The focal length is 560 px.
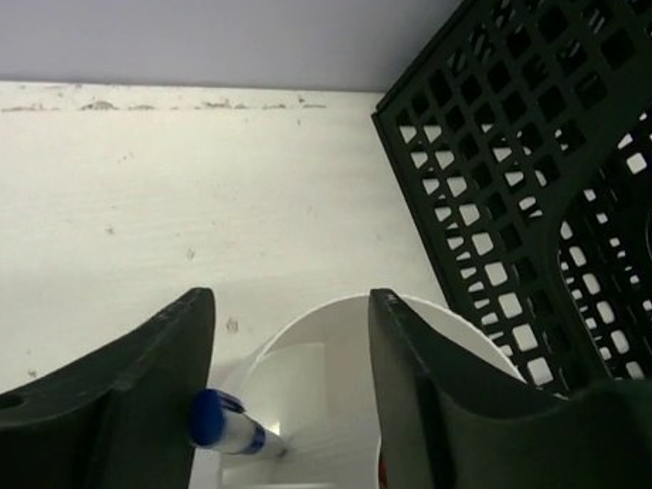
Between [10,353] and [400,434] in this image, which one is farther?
[10,353]

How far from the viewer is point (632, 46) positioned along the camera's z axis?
249mm

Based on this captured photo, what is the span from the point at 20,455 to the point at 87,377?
0.035 m

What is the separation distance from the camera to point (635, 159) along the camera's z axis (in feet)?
1.398

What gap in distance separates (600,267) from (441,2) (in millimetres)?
232

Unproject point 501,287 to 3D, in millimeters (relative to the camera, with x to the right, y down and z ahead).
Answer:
(102, 25, 326)

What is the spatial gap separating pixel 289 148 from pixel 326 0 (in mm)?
93

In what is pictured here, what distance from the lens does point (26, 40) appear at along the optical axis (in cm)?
27.9

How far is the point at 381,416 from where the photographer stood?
0.124 meters

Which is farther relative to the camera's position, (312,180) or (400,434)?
(312,180)

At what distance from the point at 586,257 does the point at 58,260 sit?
0.374 metres

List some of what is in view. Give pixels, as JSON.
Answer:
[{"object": "blue-capped pen", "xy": [226, 425]}, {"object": "white cup", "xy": [322, 374]}]

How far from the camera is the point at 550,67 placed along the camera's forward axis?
0.928ft

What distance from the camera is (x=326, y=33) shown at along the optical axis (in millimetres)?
347

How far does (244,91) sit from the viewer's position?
0.368 meters

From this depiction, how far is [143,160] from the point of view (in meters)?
0.314

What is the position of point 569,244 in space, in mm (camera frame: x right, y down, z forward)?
(191, 0, 439)

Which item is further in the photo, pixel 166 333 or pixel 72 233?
pixel 72 233
